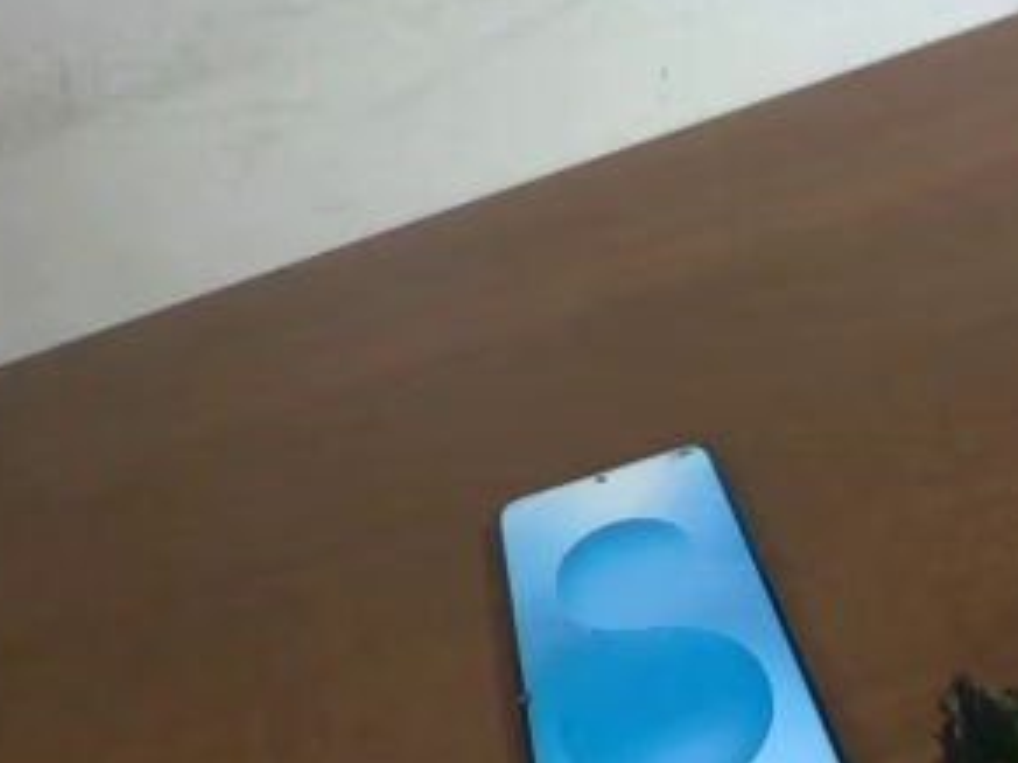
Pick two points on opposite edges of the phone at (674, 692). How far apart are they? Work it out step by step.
Physical size ≈ 7.4 cm
Endpoints: (530, 732), (800, 659)
Apparent size = √((800 − 530)² + (732 − 659)²) = 280 px
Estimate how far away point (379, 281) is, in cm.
58.2
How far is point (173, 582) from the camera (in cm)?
42.3
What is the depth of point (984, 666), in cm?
28.2
